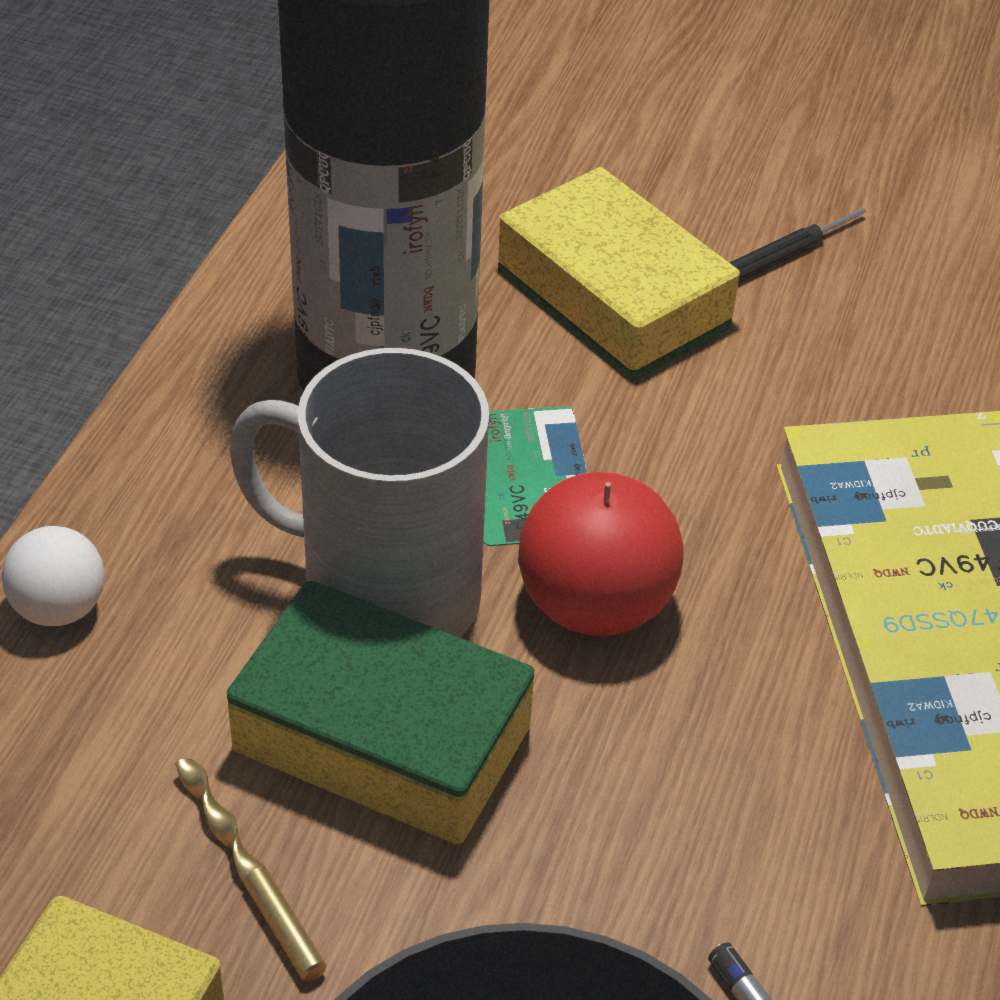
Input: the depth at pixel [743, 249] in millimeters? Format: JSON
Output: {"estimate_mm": 1051}
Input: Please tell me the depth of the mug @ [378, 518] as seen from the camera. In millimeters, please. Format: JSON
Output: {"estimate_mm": 787}
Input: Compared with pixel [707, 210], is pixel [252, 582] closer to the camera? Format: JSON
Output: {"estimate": true}
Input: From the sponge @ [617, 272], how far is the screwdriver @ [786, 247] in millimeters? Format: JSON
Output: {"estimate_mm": 113}
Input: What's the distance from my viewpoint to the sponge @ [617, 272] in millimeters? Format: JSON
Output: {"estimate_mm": 975}
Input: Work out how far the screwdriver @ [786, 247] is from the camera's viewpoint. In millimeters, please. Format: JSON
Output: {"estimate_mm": 1038}
